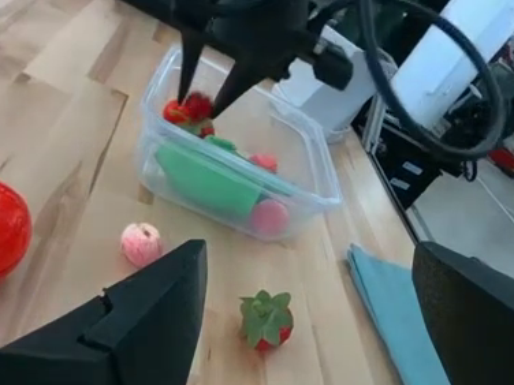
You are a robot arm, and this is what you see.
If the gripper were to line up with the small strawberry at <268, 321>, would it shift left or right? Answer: Left.
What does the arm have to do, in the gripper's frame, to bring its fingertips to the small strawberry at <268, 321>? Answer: 1.3 centimetres to the left, then 12.4 centimetres down, then 13.8 centimetres forward.
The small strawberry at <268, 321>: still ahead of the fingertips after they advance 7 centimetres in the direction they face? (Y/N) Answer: Y.
